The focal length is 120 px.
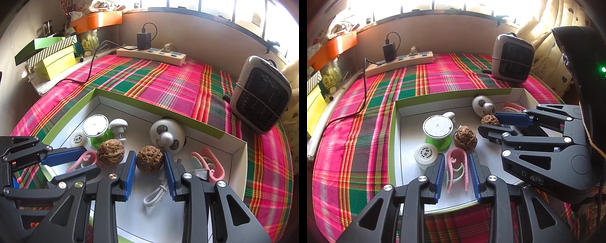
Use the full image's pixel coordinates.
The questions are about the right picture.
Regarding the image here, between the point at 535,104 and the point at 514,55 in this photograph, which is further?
the point at 514,55

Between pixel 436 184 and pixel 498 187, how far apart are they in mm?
43

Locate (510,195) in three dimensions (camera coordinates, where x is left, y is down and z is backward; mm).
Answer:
(-36, 46, -61)

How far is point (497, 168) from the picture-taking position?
0.131 meters

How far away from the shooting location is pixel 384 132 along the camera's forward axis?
154 mm

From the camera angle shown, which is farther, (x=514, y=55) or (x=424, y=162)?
(x=514, y=55)

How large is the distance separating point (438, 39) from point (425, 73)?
0.269 m

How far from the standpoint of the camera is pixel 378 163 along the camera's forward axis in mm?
123

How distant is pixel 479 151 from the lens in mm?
145

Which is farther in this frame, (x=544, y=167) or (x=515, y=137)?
(x=515, y=137)

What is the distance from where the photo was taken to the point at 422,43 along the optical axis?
1.291 feet

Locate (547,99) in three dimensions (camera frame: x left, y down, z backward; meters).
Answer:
(-0.284, -0.087, -0.266)

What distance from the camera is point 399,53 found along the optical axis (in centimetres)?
39.7

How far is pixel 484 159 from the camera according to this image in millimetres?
139

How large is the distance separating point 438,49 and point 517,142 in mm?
518

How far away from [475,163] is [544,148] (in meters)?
0.061

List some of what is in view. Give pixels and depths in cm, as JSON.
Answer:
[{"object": "green spool", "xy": [438, 131], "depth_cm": 12.2}, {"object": "black charger", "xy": [389, 52], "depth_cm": 27.6}, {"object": "small grey heater", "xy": [513, 60], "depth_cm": 23.1}, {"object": "small white jar", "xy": [425, 155], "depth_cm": 11.6}, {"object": "walnut", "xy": [490, 120], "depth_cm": 15.0}]
